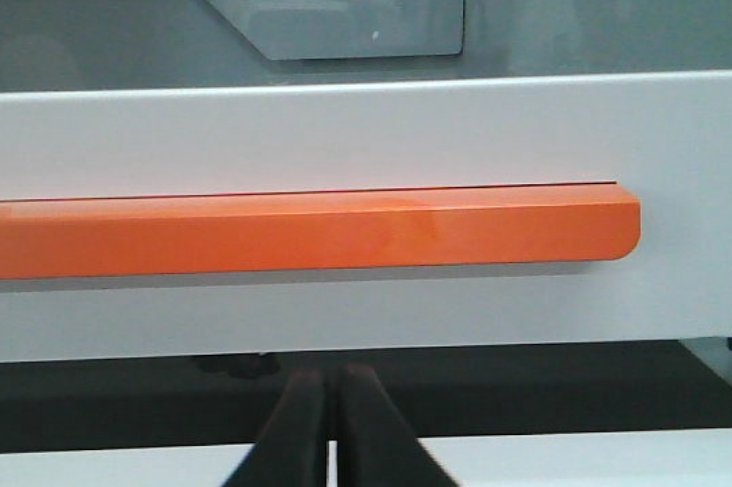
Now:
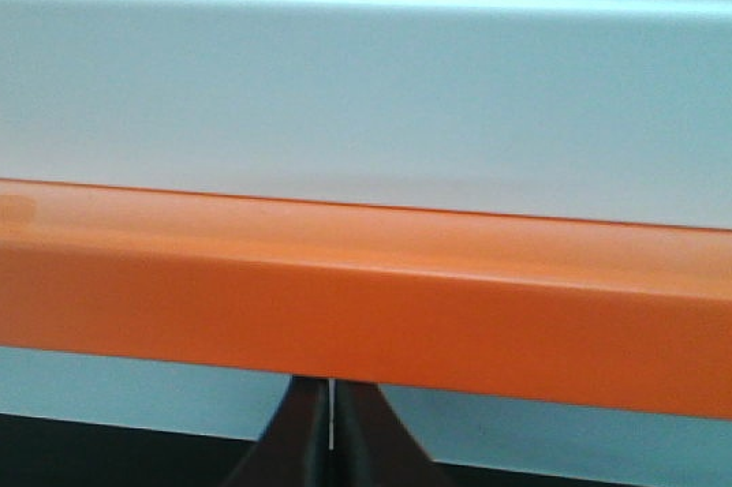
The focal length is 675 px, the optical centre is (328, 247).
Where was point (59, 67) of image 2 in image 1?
[22, 121]
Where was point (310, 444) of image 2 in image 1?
on the gripper
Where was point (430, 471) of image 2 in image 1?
on the gripper
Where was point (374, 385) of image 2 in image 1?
on the gripper
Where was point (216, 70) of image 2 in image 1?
[104, 116]
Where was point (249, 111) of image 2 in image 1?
[122, 136]
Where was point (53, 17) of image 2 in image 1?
[20, 96]
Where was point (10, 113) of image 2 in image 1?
out of view
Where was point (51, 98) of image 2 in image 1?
[17, 138]
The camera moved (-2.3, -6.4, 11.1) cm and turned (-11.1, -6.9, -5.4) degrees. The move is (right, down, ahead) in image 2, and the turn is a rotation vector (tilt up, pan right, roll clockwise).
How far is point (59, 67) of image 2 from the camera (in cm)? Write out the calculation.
In image 1: (22, 121)
Lens distortion: small
With the camera's turn undone = (22, 121) rotated by (11.1, 6.9, 5.4) degrees = (120, -37)
Parallax in y = -37 − 67 = -104 px
Pixels from centre = -37 − 247 = -284 px
Depth = (focal length × move down − pixels from centre × move ahead) ÷ parallax = (675 × (-6.4) − (-284) × 11.1) ÷ (-104) = (-4320 − (-3152.4)) ÷ (-104) = -1167.6 ÷ (-104) = 11.2 cm
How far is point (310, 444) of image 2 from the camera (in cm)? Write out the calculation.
In image 1: it moves with the camera, so can't triangulate
Depth ≈ 9.0 cm
